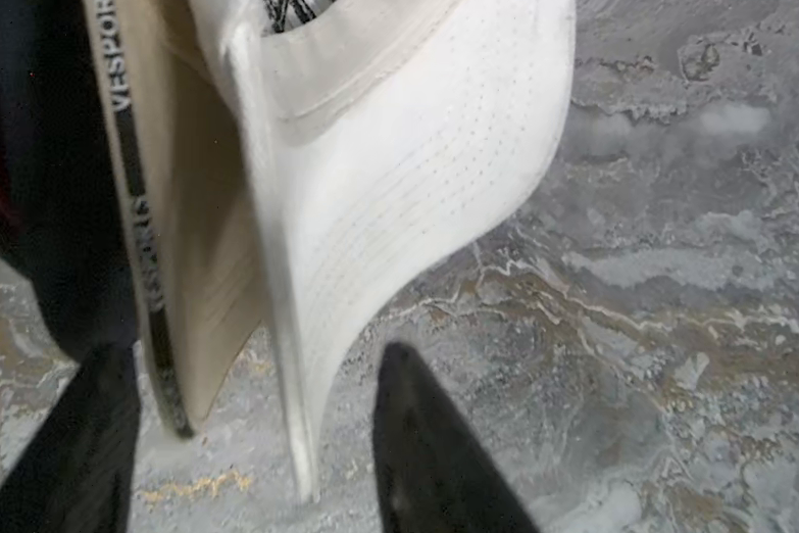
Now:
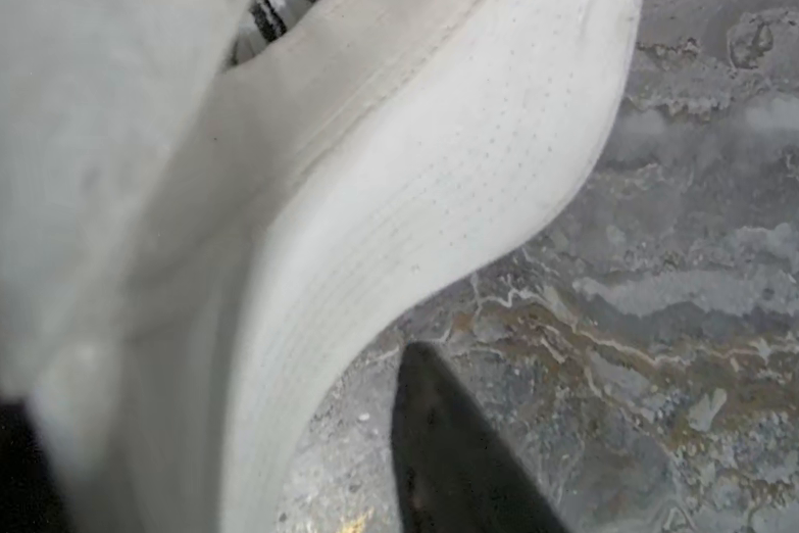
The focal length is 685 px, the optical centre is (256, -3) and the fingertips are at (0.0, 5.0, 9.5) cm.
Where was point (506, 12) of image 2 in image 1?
[475, 14]
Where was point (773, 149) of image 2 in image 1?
[729, 148]
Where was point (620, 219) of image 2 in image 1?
[599, 203]
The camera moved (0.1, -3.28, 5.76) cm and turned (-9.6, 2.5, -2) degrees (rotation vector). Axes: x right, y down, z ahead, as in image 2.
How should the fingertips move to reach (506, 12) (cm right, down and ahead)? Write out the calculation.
Same point in image 1: (475, 14)
Lens distortion: small
Without the rotation = (475, 14) rotated by (9.6, -2.5, 2) degrees = (446, -94)
Shift in y = -94 - 12 = -106 px
Pixels from centre = -94 - (-3) = -91 px
Depth = (focal length * move down - pixels from centre * move ahead) / shift = (685 * (-3.28) - (-91) * 5.76) / (-106) = (-2246.8 - (-524.16)) / (-106) = -1722.64 / (-106) = 16.3 cm
Right of the camera = (x - centre x) * depth / focal length = (506 - 256) * 16.3 / 685 = 5.9 cm
Down from the camera = (y - centre y) * depth / focal length = (12 - (-3)) * 16.3 / 685 = 0.4 cm
Offset = (right, down, depth) - fingertips = (5.9, 0.4, 16.3) - (0.0, 5.0, 9.5) = (5.9, -4.6, 6.8) cm
Between the fingers? no
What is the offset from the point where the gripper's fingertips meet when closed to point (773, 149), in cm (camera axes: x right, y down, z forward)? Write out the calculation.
Same point in image 1: (729, 148)
Lens distortion: small
Without the rotation = (729, 148) rotated by (9.6, -2.5, 2) degrees = (672, 43)
Shift in y = 43 - 149 = -106 px
Pixels from centre = 43 - (-3) = 46 px
Depth = (focal length * move down - pixels from centre * move ahead) / shift = (685 * (-3.28) - 46 * 5.76) / (-106) = (-2246.8 - 264.96) / (-106) = -2511.76 / (-106) = 23.7 cm
Right of the camera ≈ 17.9 cm
Down from the camera ≈ 5.0 cm
Offset = (right, down, depth) - fingertips = (17.9, 5.0, 23.7) - (0.0, 5.0, 9.5) = (17.9, 0.0, 14.2) cm
Between the fingers? no
